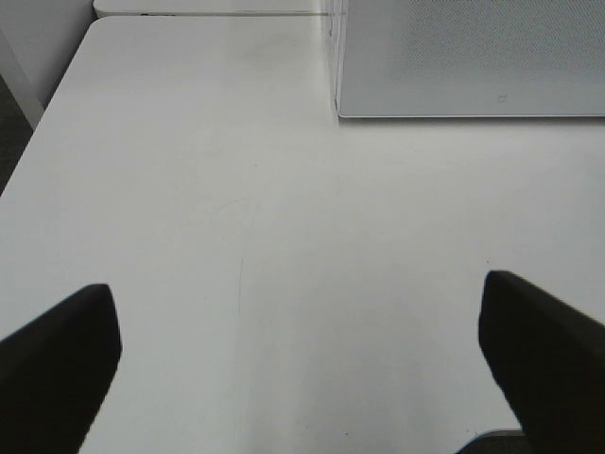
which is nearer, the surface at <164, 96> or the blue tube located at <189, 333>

I don't see any blue tube in this image.

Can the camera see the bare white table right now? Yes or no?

yes

